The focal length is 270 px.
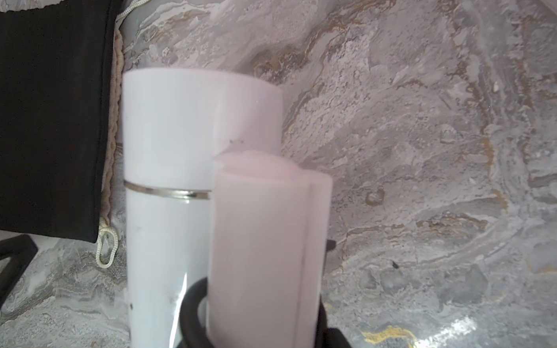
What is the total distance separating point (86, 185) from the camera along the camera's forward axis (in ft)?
0.77

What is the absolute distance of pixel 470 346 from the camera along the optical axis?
0.18 meters

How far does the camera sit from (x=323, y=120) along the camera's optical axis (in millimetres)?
222

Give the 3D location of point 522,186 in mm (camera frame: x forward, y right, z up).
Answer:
(184, 156, -9)

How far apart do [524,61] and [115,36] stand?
35.4cm

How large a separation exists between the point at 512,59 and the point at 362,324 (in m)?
0.20

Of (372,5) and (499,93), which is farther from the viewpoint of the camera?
(372,5)

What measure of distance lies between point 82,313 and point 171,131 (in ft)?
0.95

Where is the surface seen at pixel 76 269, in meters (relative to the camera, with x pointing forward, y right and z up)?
(0.270, -0.222, -0.098)

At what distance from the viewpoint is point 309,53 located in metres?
0.23

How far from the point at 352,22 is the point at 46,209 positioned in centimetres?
34.3

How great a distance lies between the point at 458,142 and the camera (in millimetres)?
196

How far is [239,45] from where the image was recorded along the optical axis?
0.817 feet

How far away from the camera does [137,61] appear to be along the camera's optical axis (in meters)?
0.28

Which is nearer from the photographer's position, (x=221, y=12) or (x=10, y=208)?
(x=221, y=12)

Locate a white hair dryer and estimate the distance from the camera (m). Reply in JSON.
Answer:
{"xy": [166, 158], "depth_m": 0.089}

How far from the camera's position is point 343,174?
0.698ft

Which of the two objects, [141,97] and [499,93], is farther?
[499,93]
